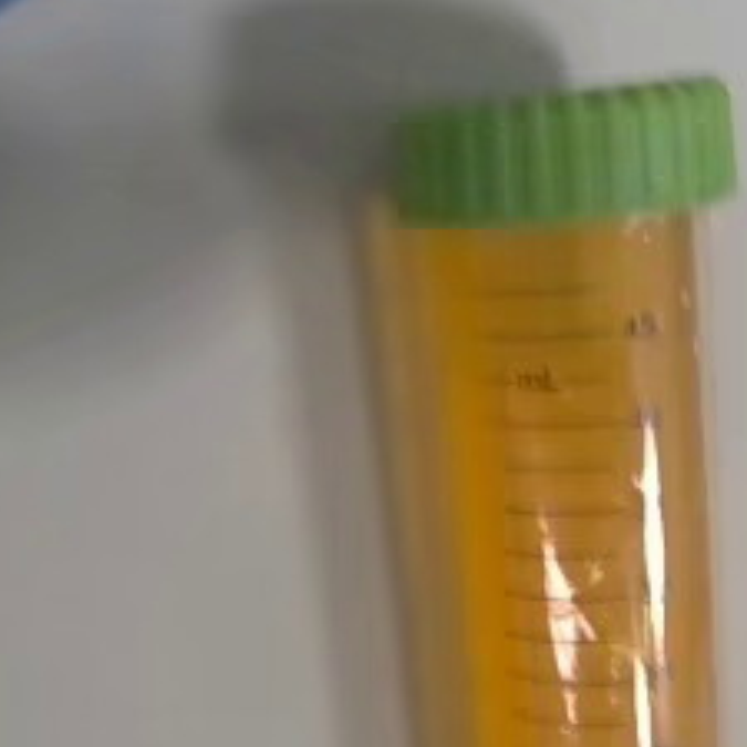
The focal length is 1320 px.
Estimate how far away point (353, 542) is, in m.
0.148
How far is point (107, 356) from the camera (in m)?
0.138
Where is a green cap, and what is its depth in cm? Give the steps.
Pixel: (649, 147)
Edges: (400, 174), (730, 141)
Size in pixels = sqrt((730 - 400)^2 + (174 - 141)^2) = 332 px
Physical size: about 3.3 cm
Depth = focal length * physical size / size in pixels = 1320 * 3.3 / 332 = 13.1 cm
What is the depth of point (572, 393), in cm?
13.5
